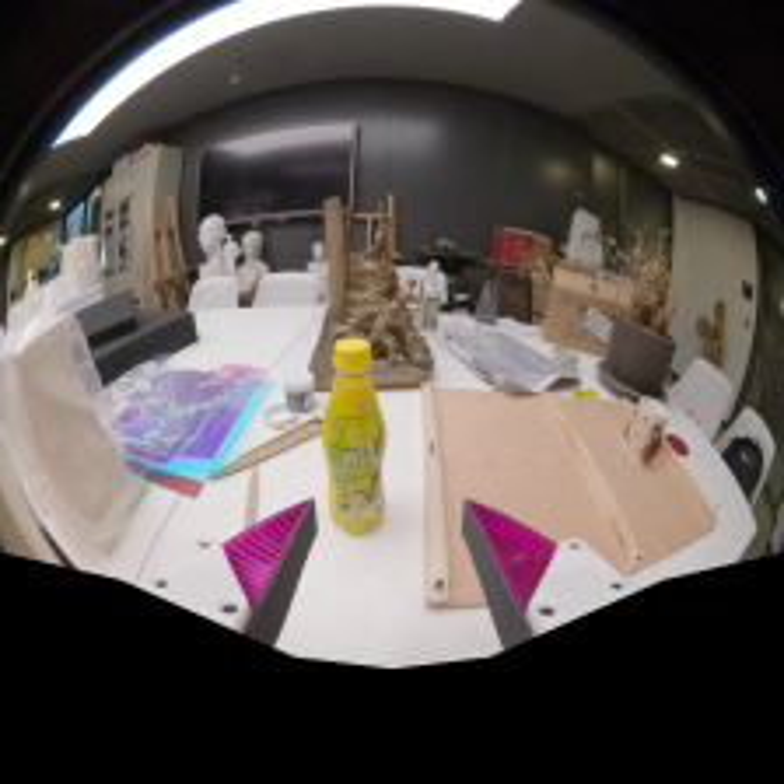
**Question:** Planning a pinch grasp on the yellow bottle: how wide is it?
**Answer:** approx. 0.053 m

